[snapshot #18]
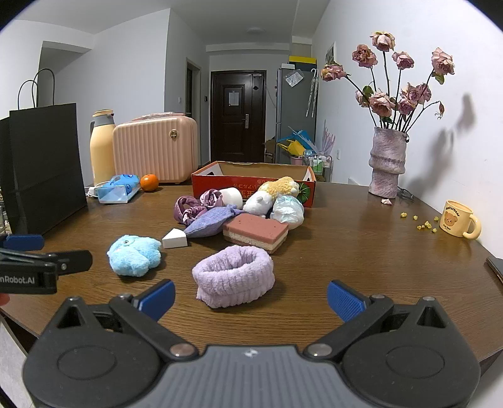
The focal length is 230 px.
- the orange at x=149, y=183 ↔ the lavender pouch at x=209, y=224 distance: 426 millimetres
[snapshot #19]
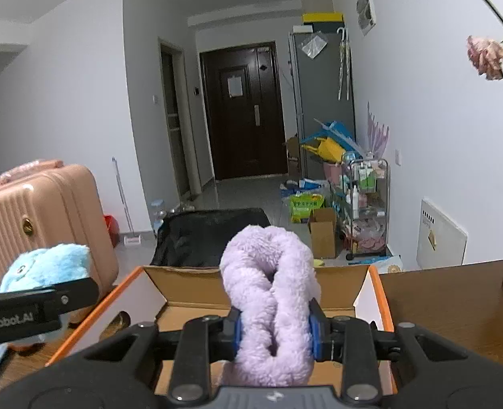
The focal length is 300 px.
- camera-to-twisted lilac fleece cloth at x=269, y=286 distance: 124 millimetres
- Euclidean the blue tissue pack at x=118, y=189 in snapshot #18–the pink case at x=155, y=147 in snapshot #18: 212 millimetres
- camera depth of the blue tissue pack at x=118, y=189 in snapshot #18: 591 millimetres
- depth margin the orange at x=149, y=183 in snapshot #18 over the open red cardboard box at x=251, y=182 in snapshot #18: 105 millimetres
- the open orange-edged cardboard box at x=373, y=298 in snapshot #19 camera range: 294 millimetres
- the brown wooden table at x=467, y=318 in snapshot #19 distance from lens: 291 millimetres
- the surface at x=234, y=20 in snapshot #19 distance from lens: 3910 millimetres
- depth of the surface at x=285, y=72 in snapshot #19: 4243 millimetres
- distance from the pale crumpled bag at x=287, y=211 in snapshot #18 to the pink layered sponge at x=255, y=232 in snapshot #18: 76 millimetres
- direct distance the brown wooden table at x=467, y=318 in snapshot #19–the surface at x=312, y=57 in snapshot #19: 2739 millimetres
